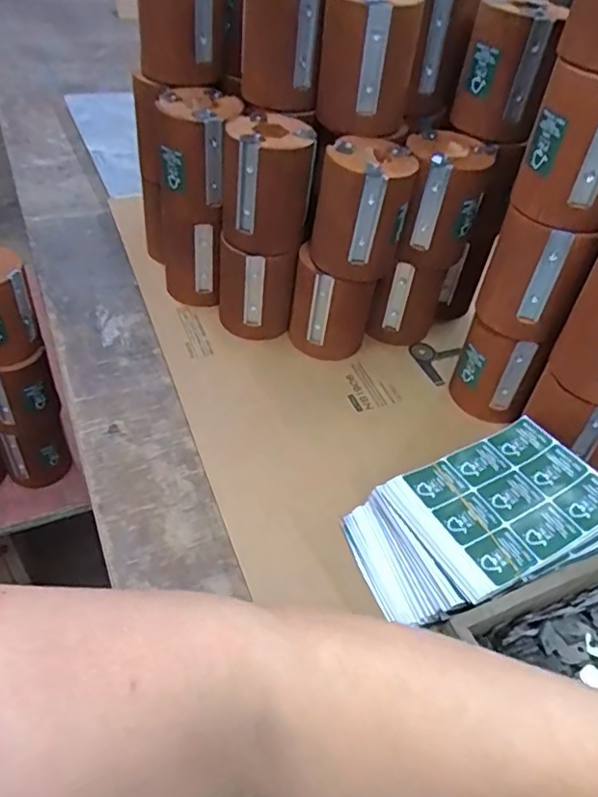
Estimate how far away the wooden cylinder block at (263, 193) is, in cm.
54.9
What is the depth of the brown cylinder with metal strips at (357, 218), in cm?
53.2
